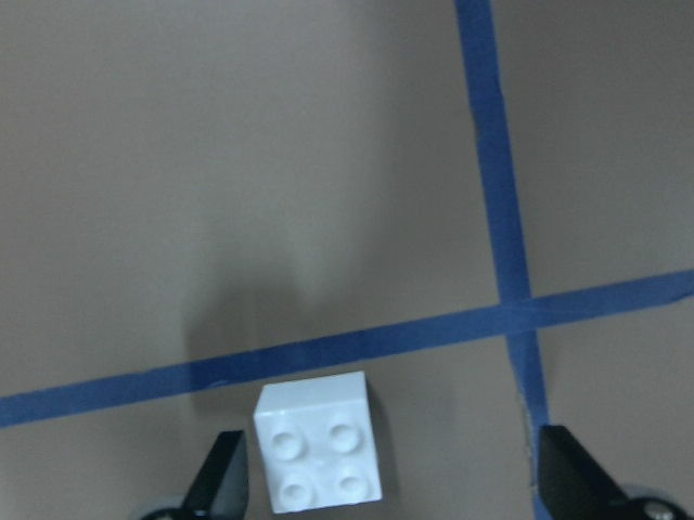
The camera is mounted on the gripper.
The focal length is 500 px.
lateral and vertical TCP move to the block	22 mm to the left, then 11 mm up
the block z distance from camera	144 mm
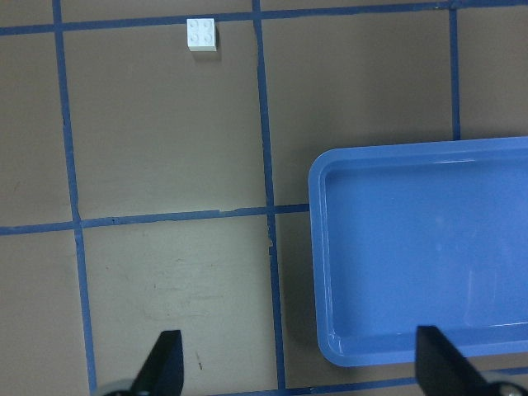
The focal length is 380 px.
the tray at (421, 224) z distance from camera	486 mm
